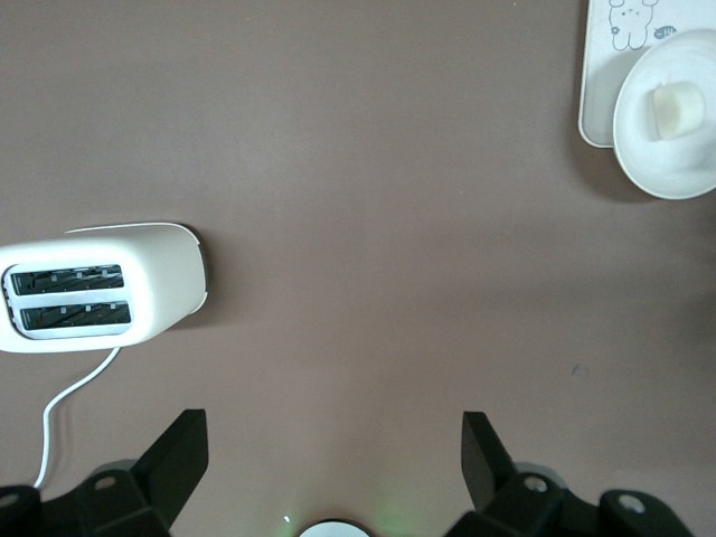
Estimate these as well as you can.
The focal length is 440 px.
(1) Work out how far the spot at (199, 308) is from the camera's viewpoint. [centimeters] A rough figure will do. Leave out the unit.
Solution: 64
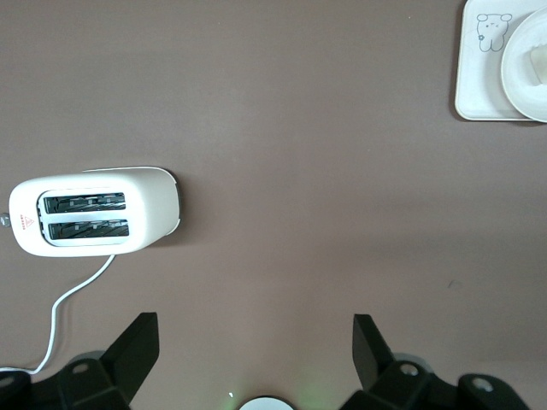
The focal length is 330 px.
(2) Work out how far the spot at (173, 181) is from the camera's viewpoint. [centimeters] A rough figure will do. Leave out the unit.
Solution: 64
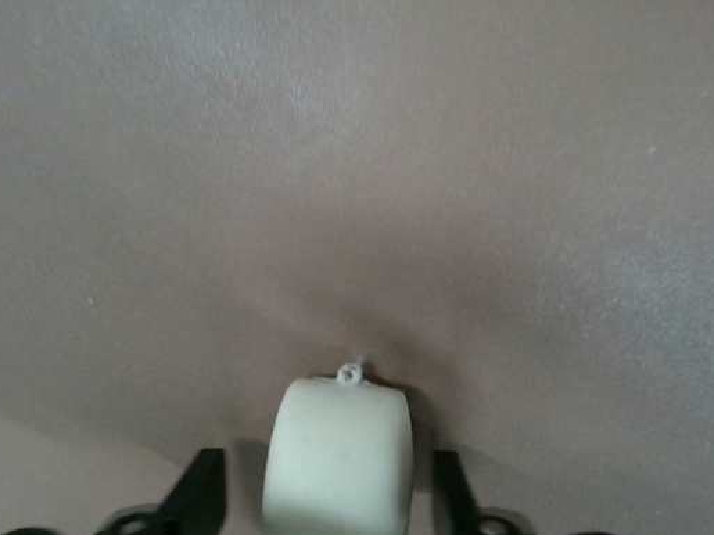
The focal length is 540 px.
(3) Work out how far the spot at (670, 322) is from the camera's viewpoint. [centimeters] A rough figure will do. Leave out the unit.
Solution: 14
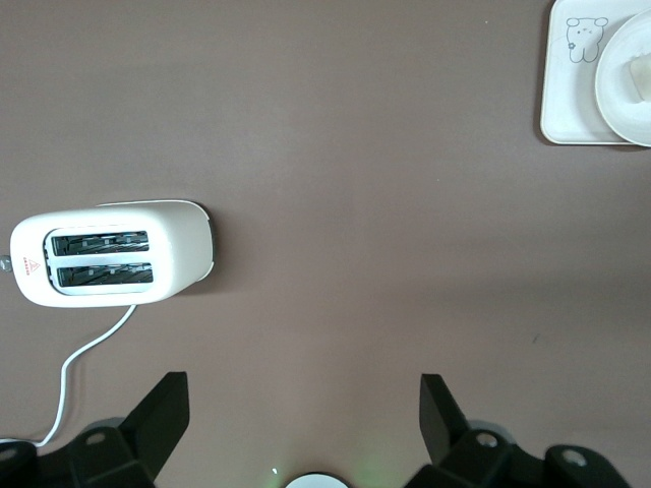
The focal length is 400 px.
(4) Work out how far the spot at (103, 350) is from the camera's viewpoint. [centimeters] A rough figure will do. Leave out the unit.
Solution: 70
